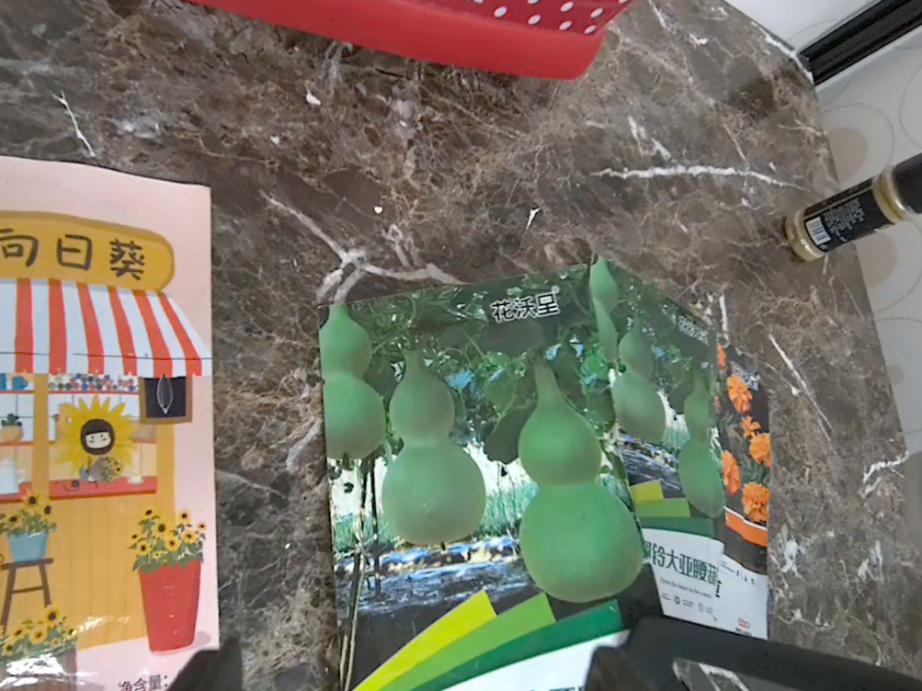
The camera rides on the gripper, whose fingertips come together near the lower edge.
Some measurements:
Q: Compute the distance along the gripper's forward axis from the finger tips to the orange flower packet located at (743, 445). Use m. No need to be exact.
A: Approximately 0.26 metres
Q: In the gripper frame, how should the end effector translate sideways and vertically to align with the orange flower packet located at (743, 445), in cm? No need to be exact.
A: 22 centimetres to the right, 15 centimetres down
